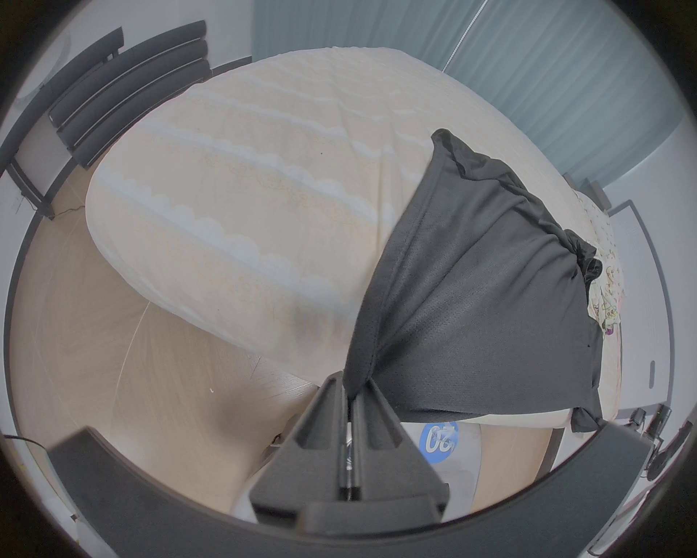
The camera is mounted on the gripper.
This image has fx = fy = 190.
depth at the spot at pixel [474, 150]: 248 mm
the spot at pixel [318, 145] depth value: 154 mm
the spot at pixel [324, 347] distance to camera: 115 mm
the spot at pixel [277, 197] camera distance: 125 mm
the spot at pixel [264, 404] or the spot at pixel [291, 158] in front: The spot at pixel [291, 158]
